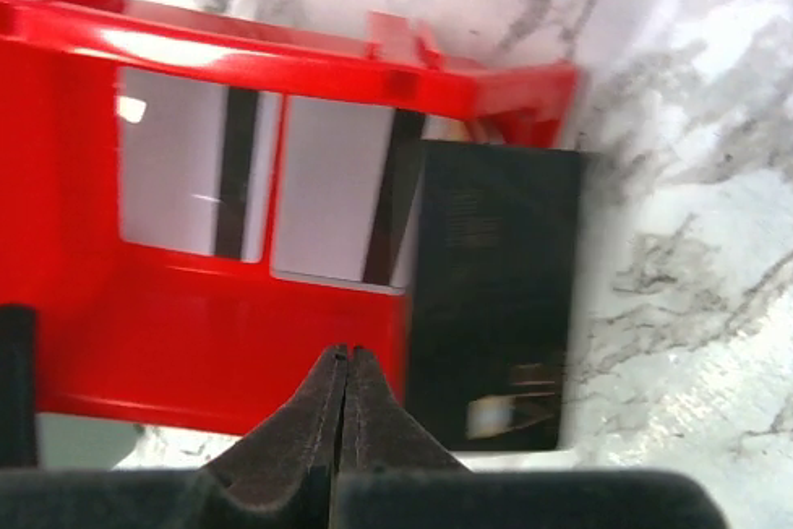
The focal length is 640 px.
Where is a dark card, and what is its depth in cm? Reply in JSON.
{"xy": [493, 278], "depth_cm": 17.1}
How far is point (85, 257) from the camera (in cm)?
21.8
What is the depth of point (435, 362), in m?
0.175
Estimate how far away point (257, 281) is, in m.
0.227
